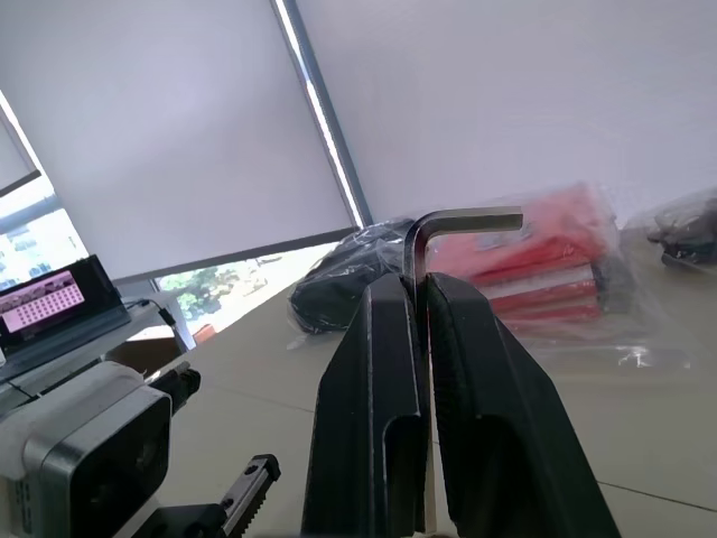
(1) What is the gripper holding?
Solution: A metal hex key
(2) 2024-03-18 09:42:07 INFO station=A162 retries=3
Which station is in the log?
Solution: The station in the log is A162.
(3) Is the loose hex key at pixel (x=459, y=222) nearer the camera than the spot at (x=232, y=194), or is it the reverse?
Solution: The loose hex key at pixel (x=459, y=222).
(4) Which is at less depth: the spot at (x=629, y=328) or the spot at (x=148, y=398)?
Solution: The spot at (x=148, y=398).
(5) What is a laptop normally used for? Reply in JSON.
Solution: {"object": "laptop", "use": "computing tasks such as browsing, typing and running programs"}
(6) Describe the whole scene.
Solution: A black gripper holds an L-shaped metal hex key above a light-coloured surface. Behind it are clear plastic bags with red and dark contents, and a laptop and a boxy camera-like device are at the left. Pale blinds cover most of the windows, with some greenery visible outside.
